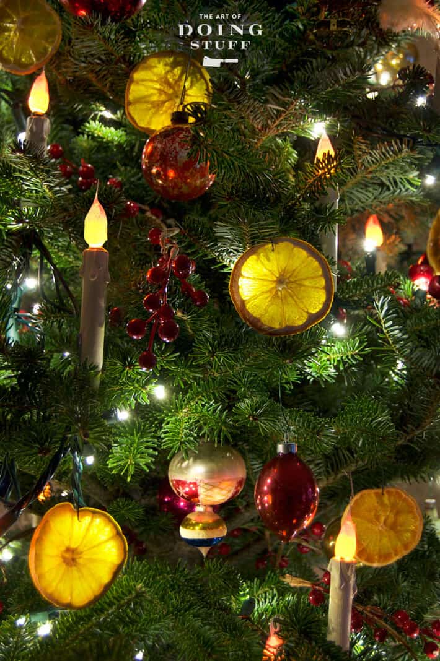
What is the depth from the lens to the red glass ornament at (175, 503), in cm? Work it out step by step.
Edges: (160, 482), (191, 511)
Real size across the view: about 5.8 cm
Size in the image = sqrt((191 - 160)^2 + (511 - 482)^2) = 42 px
Focal length: about 630 px
Distance = focal length * real size / size in the image = 630 * 5.8 / 42 = 87.0 cm
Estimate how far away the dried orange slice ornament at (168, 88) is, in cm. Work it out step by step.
Edges: (125, 113), (206, 70)
Real size across the view: about 10.3 cm
Size in the image = sqrt((206 - 125)^2 + (113 - 70)^2) = 92 px
Distance = focal length * real size / size in the image = 630 * 10.3 / 92 = 70.5 cm
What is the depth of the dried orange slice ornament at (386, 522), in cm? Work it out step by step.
Edges: (340, 526), (423, 526)
Real size across the view: about 9.4 cm
Size in the image = 423 - 340 = 83 px
Distance = focal length * real size / size in the image = 630 * 9.4 / 83 = 71.3 cm
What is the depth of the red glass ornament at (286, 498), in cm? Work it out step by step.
Edges: (286, 442), (286, 541)
Real size across the view: about 10.1 cm
Size in the image = 541 - 442 = 99 px
Distance = focal length * real size / size in the image = 630 * 10.1 / 99 = 64.3 cm
